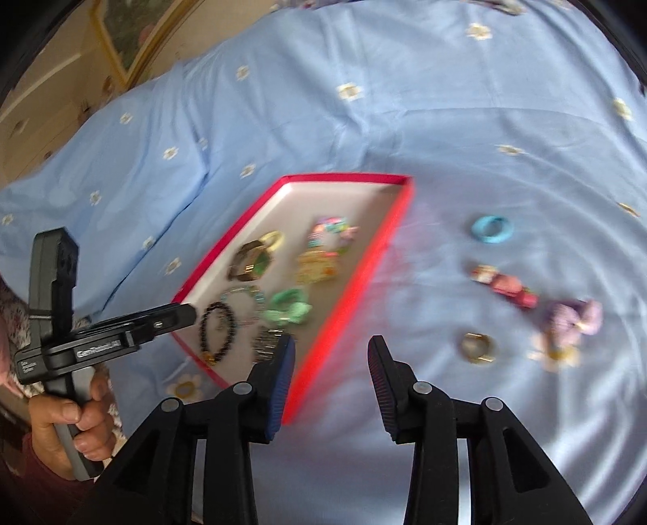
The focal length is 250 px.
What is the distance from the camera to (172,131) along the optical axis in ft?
2.024

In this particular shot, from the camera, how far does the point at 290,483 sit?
120 mm

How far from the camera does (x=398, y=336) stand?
173mm

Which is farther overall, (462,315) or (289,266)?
(289,266)

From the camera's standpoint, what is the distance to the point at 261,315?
0.236m

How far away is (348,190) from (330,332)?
8.53 inches

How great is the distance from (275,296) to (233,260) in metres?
0.102

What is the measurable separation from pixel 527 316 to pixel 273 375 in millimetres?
178

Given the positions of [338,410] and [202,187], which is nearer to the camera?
[338,410]

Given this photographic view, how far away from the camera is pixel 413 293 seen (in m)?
0.194

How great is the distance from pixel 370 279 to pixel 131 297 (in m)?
0.534

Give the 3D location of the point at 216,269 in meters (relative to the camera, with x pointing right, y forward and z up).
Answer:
(-0.151, 0.311, 0.011)

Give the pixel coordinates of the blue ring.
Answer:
(491, 229)

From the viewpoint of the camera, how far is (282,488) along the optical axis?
11.8cm

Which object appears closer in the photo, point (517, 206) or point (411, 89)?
point (517, 206)

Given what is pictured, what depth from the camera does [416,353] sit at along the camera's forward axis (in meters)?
0.158

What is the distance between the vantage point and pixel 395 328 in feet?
0.586

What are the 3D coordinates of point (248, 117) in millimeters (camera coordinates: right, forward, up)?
(-213, 540, 426)
